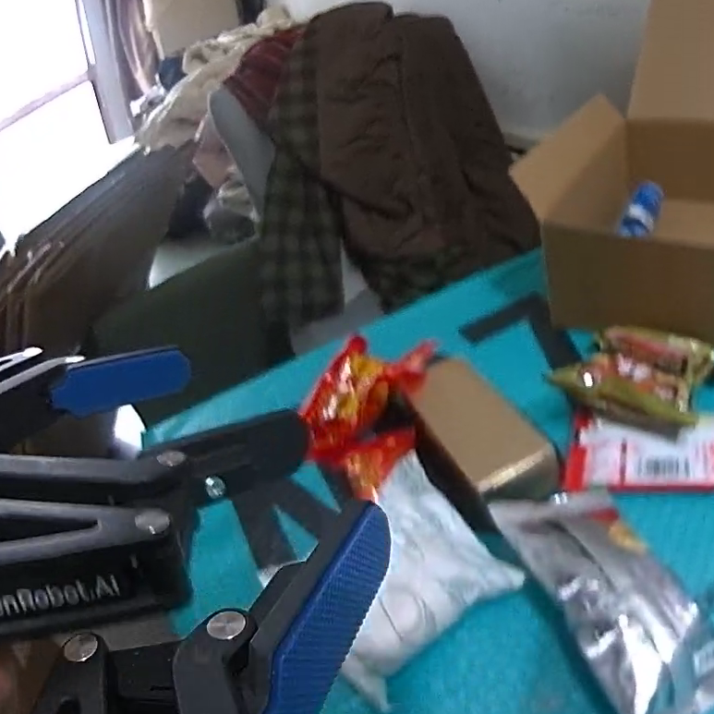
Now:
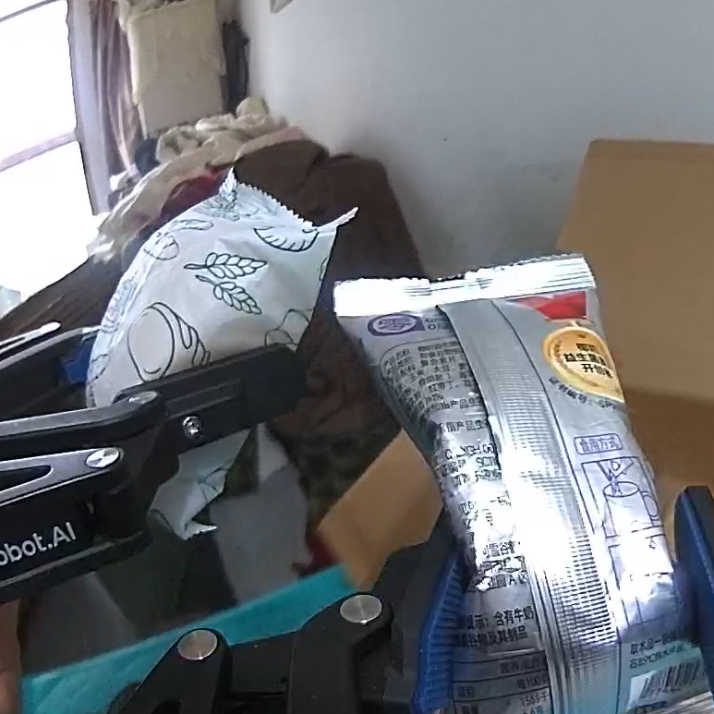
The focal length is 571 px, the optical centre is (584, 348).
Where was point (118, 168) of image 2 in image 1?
[136, 94]
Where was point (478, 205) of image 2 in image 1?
[536, 52]
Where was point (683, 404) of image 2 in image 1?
out of view
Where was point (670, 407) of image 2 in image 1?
out of view
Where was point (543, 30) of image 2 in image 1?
out of view
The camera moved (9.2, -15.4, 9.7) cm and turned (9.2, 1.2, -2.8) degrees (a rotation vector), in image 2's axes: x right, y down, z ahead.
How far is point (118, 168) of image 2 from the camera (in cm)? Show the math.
Same point in image 1: (136, 94)
Lens distortion: too large to triangulate
Depth by eye: about 214.6 cm
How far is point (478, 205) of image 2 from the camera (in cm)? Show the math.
Same point in image 1: (536, 52)
Lens distortion: too large to triangulate
Depth by eye: about 94.8 cm
